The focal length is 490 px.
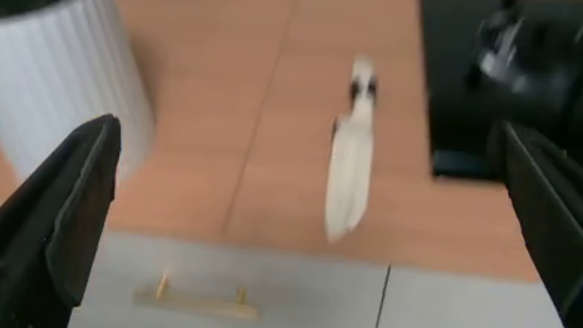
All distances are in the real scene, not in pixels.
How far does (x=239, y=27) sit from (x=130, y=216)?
35.6cm

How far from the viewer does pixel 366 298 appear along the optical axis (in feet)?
1.74

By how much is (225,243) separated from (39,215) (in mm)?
374

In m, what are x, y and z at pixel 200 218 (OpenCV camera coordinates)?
(-0.090, 0.053, 0.475)

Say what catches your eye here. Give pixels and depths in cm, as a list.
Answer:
- white knife [352, 164]: 50.3 cm
- white ribbed cylindrical holder [45, 58]: 36.7 cm

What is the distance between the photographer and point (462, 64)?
63.5cm

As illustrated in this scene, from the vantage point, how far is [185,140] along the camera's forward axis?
548mm

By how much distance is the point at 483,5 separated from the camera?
0.74 m

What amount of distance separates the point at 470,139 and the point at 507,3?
0.28 meters

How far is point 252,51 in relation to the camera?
26.37 inches

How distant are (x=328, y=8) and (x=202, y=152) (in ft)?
1.15

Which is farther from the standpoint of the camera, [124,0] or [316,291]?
[124,0]

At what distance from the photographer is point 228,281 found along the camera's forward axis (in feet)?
1.77

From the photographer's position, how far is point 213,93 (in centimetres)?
60.6

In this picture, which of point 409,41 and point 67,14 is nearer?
point 67,14

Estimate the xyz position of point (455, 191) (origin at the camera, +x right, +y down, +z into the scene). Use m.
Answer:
(0.164, 0.027, 0.495)

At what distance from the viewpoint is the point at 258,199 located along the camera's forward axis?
1.610 feet

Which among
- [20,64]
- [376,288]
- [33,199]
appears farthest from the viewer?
[376,288]
